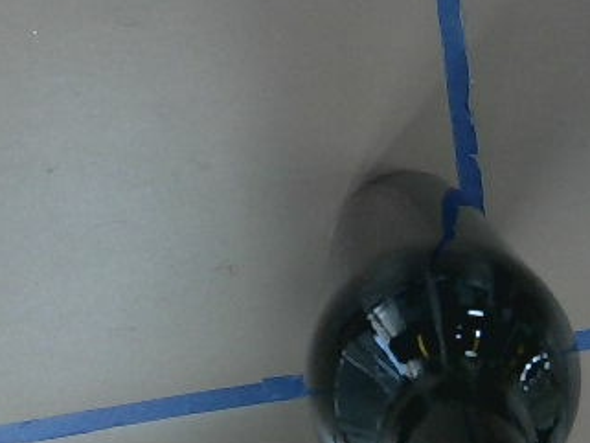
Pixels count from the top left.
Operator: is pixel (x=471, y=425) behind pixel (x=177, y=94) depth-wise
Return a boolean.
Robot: False
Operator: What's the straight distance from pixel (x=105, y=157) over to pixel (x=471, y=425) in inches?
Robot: 9.2
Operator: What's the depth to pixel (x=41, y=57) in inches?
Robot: 14.1
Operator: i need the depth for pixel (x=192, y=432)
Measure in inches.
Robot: 15.3
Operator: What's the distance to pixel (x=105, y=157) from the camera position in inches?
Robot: 14.4
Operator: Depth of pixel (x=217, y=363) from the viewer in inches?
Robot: 15.0
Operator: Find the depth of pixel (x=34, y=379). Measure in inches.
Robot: 15.3
